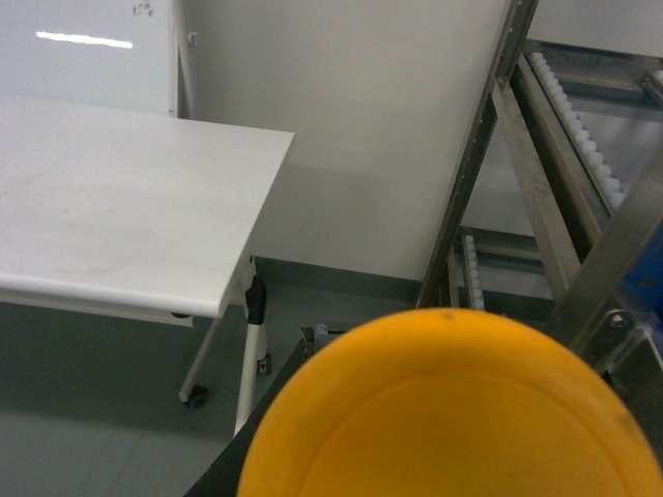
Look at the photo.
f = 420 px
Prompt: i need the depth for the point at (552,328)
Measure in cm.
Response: 46.7 centimetres

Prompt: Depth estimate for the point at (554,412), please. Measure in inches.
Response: 2.5 inches

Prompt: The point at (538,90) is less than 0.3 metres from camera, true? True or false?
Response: false

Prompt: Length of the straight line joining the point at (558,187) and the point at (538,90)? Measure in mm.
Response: 286 millimetres

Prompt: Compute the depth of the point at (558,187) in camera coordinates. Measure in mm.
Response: 611 millimetres

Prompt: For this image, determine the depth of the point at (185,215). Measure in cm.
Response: 58.1 centimetres

